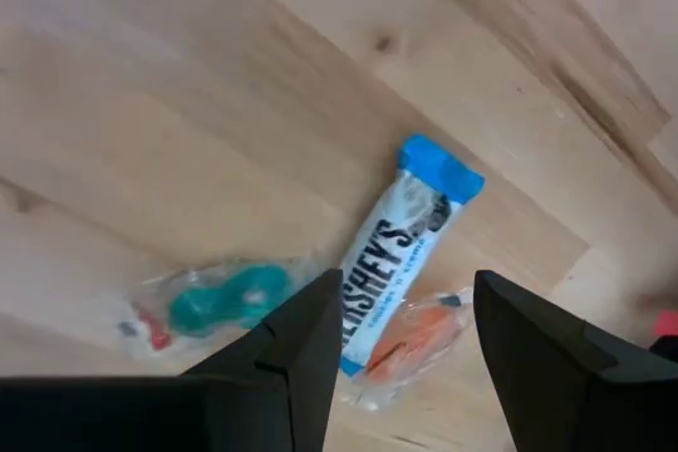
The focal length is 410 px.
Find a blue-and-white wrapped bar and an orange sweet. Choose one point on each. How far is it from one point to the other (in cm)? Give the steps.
Blue-and-white wrapped bar: pixel (389, 271), depth ≈ 14.6 cm
Orange sweet: pixel (413, 342), depth ≈ 18.0 cm
Offset in the image plane ≈ 3.7 cm
Depth offset = 18.0 - 14.6 = 3.4 cm
Total distance = √(offset in the image plane² + depth offset²) = √(3.7² + 3.4²) = 5.0 cm
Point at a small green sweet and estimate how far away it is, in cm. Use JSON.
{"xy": [220, 301], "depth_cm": 14.8}
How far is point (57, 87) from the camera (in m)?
0.12
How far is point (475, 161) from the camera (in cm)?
15.1
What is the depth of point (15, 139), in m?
0.12
